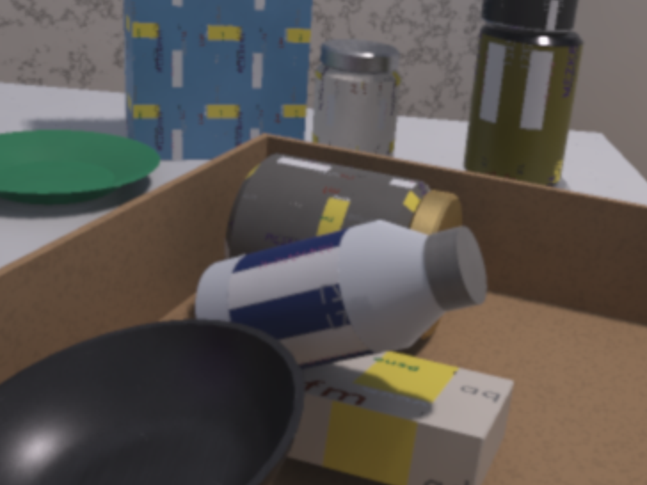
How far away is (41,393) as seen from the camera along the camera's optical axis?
0.319 m

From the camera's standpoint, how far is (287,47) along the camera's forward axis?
733mm

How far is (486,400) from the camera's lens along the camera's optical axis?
363 millimetres

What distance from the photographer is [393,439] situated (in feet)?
1.103

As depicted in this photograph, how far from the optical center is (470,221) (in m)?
0.530

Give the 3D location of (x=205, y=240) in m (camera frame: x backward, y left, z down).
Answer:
(-0.514, 0.066, -0.001)

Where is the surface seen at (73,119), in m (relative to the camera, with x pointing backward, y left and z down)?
(-0.832, 0.223, -0.111)

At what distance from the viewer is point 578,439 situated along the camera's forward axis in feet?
1.304

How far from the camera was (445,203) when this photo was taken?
0.444 metres

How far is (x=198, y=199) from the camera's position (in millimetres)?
496

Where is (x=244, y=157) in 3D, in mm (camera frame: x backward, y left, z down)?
(-539, 46, -51)

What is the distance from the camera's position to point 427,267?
31.7 centimetres
